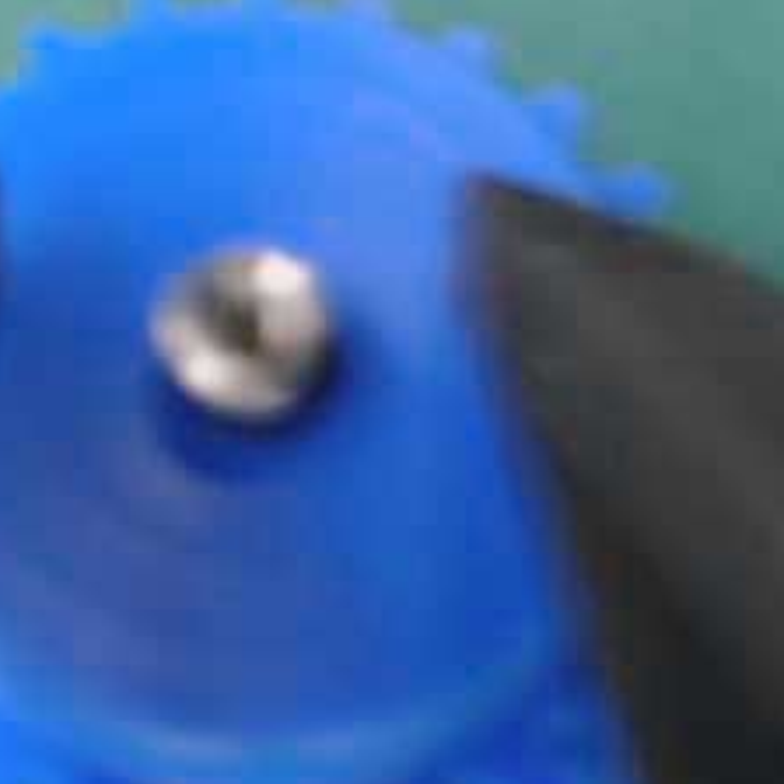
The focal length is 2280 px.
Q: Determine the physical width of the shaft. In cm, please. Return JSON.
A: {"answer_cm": 1.3}
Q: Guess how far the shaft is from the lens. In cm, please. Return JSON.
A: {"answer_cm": 16.4}
